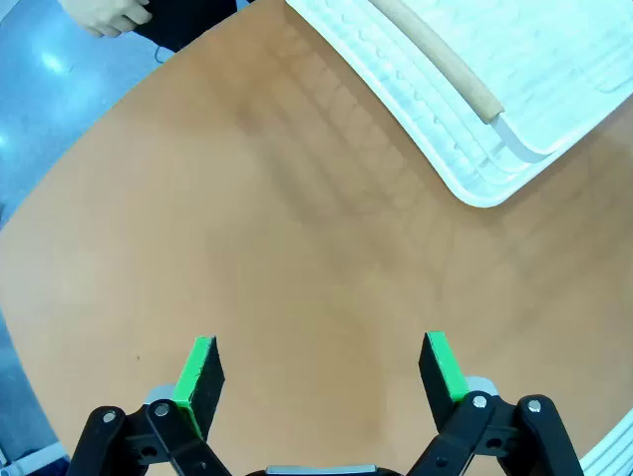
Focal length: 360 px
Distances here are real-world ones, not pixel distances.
The distance separating the spot at pixel column 397, row 367 and the spot at pixel column 279, row 424 is roughly 0.112 metres.
The camera depth at the spot at pixel column 78, row 126 is 1.302 metres.
The distance from the camera to the spot at pixel column 279, row 424 is 0.283 metres.
